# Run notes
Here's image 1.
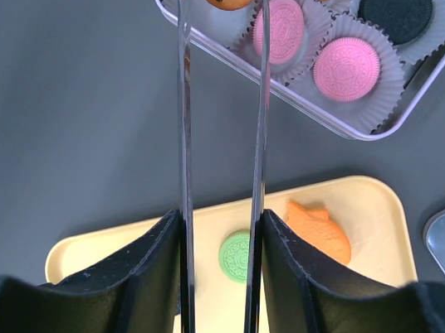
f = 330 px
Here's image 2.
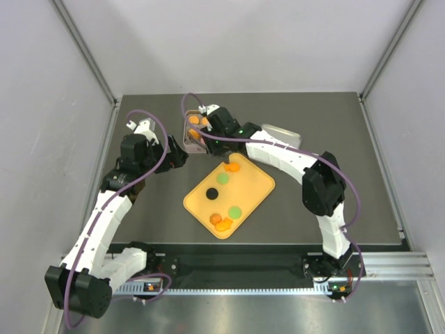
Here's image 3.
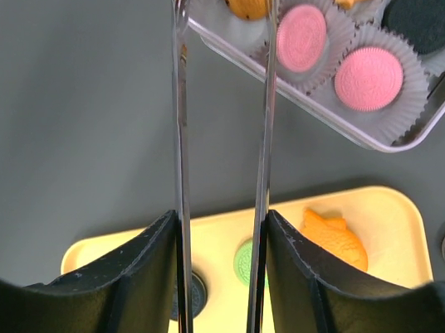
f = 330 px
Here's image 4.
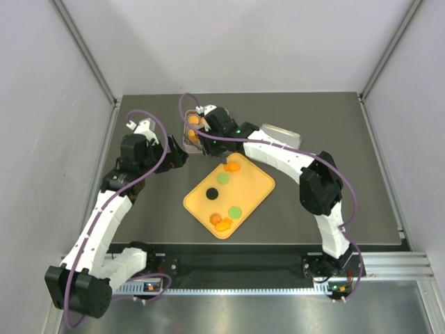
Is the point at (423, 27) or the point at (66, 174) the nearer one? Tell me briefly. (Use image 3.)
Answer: The point at (423, 27) is nearer the lens.
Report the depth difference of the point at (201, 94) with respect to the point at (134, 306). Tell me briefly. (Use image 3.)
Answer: by 19.9 centimeters
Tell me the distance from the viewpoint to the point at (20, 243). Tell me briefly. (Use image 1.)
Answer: About 30.9 centimeters from the camera.
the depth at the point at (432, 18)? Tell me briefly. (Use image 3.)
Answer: 21.6 centimeters.
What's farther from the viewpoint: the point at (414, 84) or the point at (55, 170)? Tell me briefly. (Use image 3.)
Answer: The point at (55, 170), it's more distant.
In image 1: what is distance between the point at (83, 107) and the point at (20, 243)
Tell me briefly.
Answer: Estimated: 14.5 centimeters.
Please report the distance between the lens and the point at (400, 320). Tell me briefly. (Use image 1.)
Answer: I'd say 3.6 centimeters.
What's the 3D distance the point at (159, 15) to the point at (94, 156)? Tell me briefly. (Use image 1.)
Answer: Roughly 13.2 centimeters.
